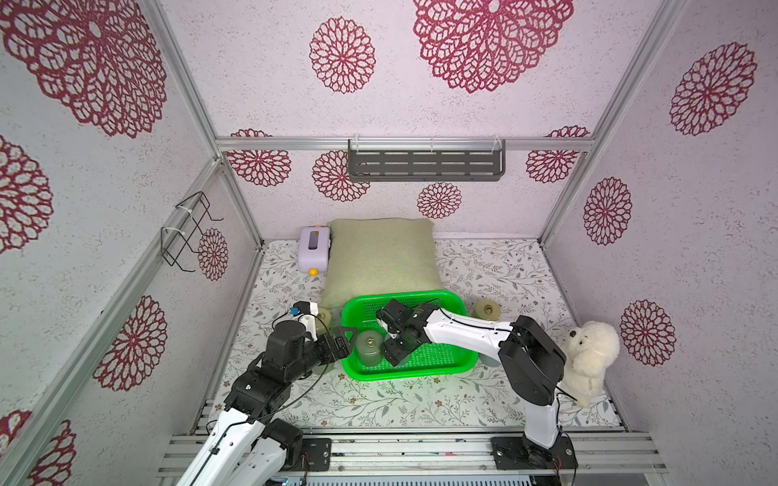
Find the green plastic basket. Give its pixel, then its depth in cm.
(358, 311), 93.8 cm
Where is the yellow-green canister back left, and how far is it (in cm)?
(324, 316), 90.6 cm
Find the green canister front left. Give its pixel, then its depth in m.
(368, 344), 0.848 m
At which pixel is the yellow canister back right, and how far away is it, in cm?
(487, 309), 92.2 cm
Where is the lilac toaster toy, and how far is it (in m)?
(315, 242), 1.098 m
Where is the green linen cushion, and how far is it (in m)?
(382, 255), 1.039 m
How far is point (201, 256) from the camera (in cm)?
91.5
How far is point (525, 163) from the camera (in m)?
1.040
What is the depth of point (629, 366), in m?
0.856
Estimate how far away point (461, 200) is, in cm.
115.9
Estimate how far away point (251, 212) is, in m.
1.171
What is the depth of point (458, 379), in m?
0.879
